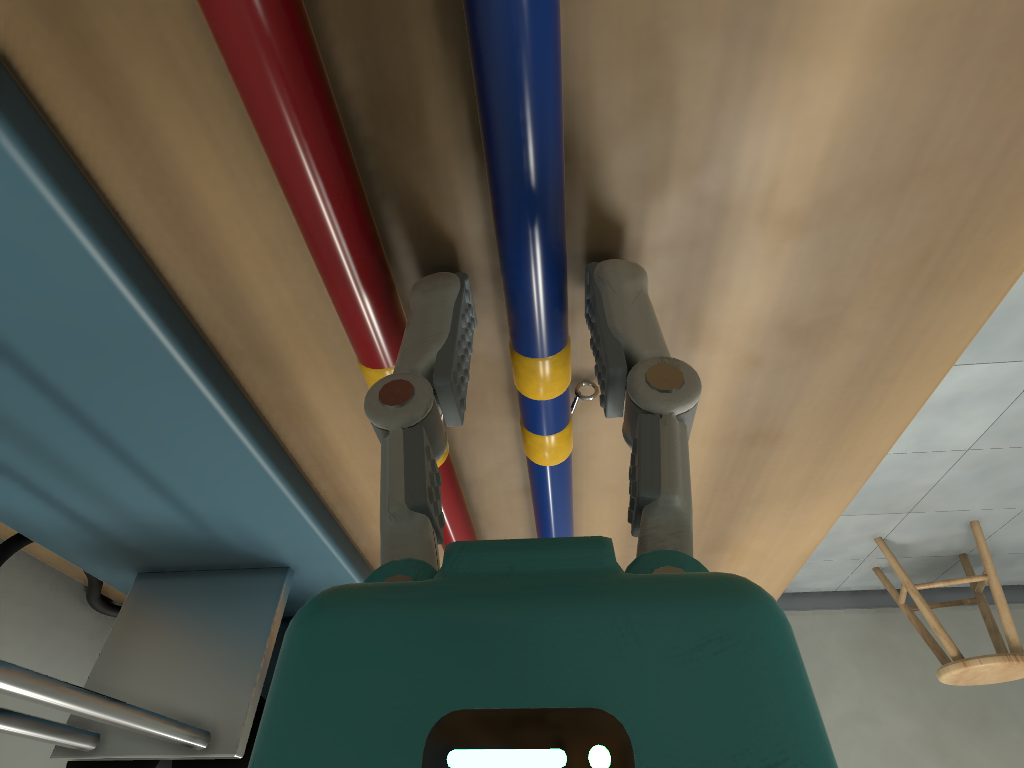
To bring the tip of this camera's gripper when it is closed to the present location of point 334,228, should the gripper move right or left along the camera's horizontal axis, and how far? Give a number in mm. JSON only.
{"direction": "left", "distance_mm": 39}

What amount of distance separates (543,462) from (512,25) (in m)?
0.115

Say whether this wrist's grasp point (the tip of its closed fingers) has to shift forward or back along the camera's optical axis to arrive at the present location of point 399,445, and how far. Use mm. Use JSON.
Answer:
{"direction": "back", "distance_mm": 29}

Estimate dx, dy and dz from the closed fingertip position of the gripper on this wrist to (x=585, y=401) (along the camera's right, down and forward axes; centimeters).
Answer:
(1.9, 1.9, 4.6)

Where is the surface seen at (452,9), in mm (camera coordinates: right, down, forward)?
(-10, -63, 89)

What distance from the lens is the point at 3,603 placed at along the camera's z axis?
0.240m

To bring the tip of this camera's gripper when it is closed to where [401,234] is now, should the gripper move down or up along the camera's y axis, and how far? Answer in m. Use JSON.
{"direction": "up", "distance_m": 0.021}

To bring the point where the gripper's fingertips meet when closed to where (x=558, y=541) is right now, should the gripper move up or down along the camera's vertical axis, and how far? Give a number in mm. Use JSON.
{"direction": "down", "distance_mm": 33}

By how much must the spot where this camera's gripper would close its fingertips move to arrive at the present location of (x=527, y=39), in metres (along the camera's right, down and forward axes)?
(-0.002, -0.038, -0.040)

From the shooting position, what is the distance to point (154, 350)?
13.2 cm

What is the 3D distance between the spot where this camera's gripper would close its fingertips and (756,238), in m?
0.056

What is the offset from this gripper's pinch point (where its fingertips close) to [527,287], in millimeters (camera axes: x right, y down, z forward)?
(-1, -7, -5)

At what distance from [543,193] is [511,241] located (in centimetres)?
1.2

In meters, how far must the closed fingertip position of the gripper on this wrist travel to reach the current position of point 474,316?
0.016

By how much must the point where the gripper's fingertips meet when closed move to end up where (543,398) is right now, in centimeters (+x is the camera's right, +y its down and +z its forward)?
(0.4, 1.7, 2.1)

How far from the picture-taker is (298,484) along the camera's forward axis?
19.0 centimetres

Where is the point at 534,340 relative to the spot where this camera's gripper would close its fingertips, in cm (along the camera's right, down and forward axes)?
(0.1, 0.3, 0.6)

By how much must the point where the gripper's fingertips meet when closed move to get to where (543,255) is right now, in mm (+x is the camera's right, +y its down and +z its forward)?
(3, -13, -11)

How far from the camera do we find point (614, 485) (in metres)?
0.203
